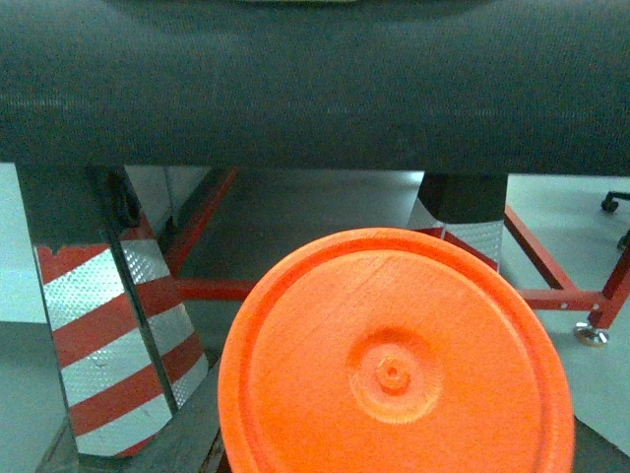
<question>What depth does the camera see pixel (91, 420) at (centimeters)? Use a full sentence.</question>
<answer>Pixel (91, 420) has a depth from the camera of 64.3 cm.</answer>
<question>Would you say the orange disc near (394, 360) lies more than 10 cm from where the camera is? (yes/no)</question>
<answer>no</answer>
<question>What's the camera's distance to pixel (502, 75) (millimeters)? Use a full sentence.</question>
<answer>The distance from the camera to pixel (502, 75) is 173 mm.</answer>
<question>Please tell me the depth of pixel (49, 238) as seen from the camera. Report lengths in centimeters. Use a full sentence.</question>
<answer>Seen from the camera, pixel (49, 238) lies at a depth of 51.6 cm.</answer>
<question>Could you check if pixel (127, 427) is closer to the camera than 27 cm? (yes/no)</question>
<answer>no</answer>
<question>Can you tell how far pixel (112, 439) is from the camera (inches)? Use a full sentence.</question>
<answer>Looking through the camera, pixel (112, 439) is about 26.2 in away.</answer>
